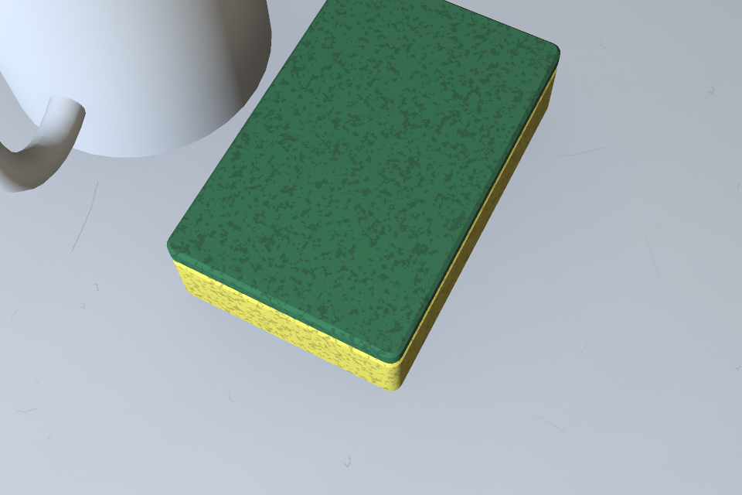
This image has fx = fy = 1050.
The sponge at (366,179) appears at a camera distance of 26.7cm.
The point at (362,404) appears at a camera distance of 27.2cm.
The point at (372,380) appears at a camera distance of 26.9cm.
